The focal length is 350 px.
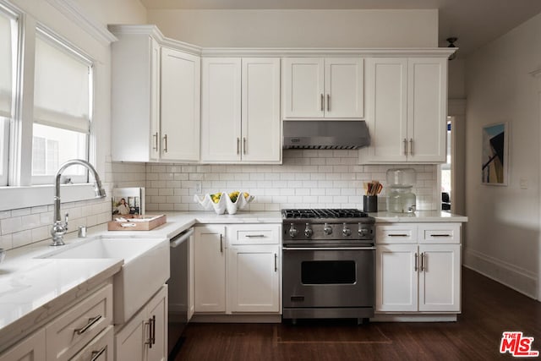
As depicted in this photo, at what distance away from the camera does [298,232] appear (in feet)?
9.37

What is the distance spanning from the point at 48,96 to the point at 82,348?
154cm

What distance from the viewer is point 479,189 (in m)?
4.63

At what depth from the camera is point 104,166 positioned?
8.83ft

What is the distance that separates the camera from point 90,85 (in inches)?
100

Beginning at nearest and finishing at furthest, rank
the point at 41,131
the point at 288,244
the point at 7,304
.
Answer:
the point at 7,304
the point at 41,131
the point at 288,244

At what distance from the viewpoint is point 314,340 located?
2682mm

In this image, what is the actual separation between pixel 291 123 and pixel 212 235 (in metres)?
1.21

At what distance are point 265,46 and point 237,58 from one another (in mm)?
496

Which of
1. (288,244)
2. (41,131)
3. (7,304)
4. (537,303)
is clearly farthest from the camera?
(537,303)

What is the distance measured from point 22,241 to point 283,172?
2297 mm

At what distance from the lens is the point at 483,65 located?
452cm

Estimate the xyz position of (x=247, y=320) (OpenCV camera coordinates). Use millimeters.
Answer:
(-201, 1212, 2996)

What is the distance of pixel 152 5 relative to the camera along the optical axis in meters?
3.46

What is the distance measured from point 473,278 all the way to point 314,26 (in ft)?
11.8

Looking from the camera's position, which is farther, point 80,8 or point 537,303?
point 537,303

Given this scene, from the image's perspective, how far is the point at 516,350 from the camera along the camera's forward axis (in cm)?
254

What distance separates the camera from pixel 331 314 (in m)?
2.86

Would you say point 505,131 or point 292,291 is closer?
point 292,291

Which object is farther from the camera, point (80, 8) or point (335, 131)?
point (335, 131)

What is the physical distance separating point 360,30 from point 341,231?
2083 mm

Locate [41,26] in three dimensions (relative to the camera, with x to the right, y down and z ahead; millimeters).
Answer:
(-1283, -863, 1946)

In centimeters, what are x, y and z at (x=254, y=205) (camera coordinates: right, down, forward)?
(-16, 26, 354)
